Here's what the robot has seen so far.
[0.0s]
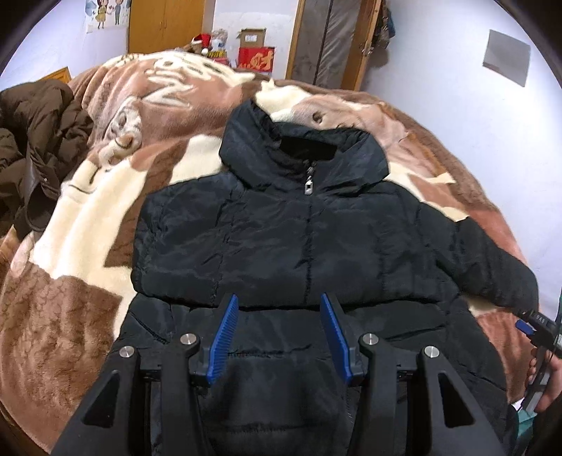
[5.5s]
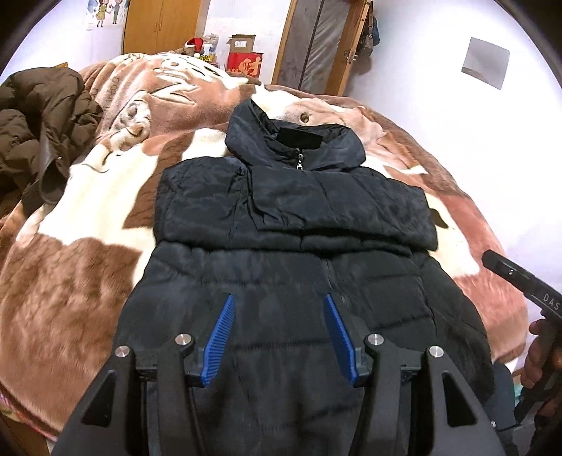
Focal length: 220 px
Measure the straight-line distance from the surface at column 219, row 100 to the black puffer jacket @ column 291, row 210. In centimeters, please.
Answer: The distance is about 46.8 centimeters.
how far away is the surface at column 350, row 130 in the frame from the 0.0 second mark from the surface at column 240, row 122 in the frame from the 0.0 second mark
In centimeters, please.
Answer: Approximately 22.8 centimeters.
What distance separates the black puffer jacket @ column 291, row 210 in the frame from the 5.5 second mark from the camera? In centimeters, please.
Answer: Roughly 29.5 centimeters.
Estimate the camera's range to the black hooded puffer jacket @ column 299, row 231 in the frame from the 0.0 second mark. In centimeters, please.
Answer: Its depth is about 25.2 centimeters.
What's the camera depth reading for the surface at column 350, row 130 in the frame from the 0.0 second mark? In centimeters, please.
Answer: Estimated at 39.5 centimeters.
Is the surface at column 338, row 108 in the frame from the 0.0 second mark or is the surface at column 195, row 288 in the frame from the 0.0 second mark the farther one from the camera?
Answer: The surface at column 338, row 108 in the frame from the 0.0 second mark, I'd say.
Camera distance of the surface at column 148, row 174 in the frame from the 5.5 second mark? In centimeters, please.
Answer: 37.5 centimeters or so.
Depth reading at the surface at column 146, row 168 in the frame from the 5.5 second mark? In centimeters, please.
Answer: The surface at column 146, row 168 in the frame from the 5.5 second mark sits about 38.6 centimeters away.
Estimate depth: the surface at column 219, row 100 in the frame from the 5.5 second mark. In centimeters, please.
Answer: Estimated at 51.3 centimeters.
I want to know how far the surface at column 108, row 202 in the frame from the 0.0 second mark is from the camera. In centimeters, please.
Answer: I'd estimate 30.3 centimeters.
